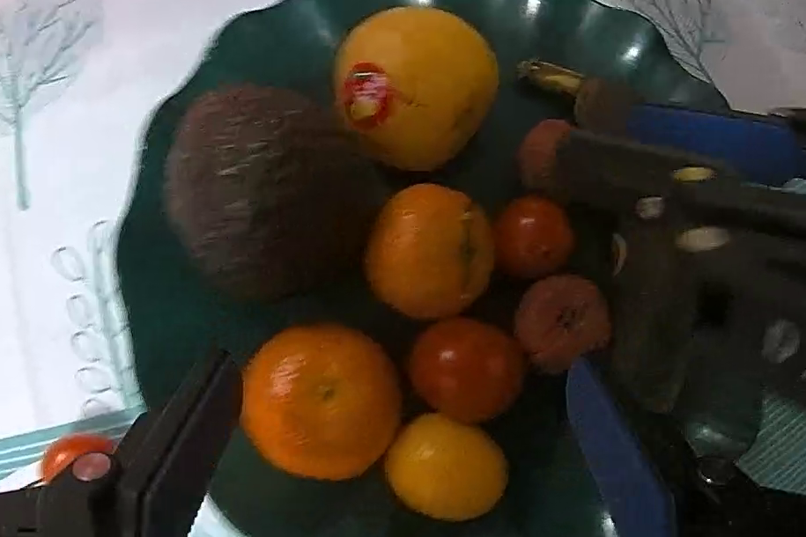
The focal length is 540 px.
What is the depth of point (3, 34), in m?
0.204
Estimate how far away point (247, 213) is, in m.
0.134
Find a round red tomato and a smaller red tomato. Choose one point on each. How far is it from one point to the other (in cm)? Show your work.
Round red tomato: at (467, 368), depth ≈ 14.2 cm
Smaller red tomato: at (535, 240), depth ≈ 15.9 cm
Gap in the image plane ≈ 4.1 cm
Depth gap = 15.9 - 14.2 = 1.7 cm
Straight-line distance = √(gap in the image plane² + depth gap²) = √(4.1² + 1.7²) = 4.4 cm
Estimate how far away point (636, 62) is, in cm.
20.0
